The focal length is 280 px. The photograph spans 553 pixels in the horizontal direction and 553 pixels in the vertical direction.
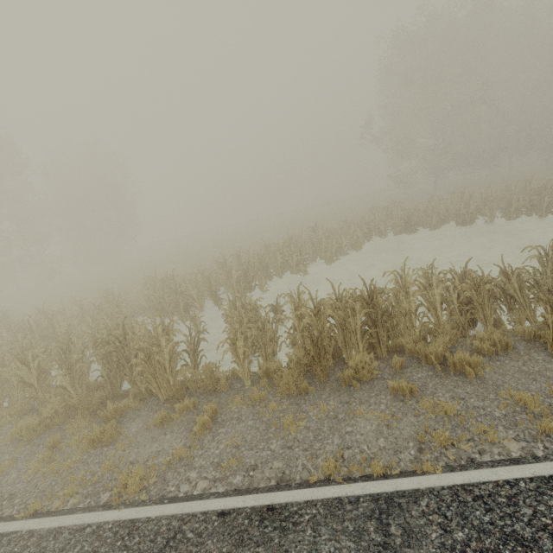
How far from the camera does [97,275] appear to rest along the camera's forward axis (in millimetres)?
31031

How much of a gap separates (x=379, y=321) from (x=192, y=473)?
481cm

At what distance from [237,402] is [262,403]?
1.83 feet

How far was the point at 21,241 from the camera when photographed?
1071 inches

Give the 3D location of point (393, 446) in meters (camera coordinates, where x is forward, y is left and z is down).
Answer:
(4.36, -1.85, 2.68)

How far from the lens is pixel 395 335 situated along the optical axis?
717 cm

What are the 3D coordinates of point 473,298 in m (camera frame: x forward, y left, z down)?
(6.66, -4.76, 0.53)

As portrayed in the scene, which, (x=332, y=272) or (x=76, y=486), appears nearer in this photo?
(x=76, y=486)

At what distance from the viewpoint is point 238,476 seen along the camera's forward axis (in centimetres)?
445

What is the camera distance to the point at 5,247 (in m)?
26.8

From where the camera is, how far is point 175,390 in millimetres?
6637

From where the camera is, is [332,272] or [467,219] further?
[467,219]

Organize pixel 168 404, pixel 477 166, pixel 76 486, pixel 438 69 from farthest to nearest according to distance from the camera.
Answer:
pixel 477 166 > pixel 438 69 > pixel 168 404 > pixel 76 486

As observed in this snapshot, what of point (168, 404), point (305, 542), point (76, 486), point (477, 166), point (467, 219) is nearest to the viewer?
point (305, 542)

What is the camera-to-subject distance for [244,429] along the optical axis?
213 inches

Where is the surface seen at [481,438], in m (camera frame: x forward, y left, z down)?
(4.03, -2.99, 2.36)

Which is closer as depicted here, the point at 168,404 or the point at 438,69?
the point at 168,404

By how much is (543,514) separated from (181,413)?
6.03 meters

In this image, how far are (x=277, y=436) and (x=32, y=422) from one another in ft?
19.8
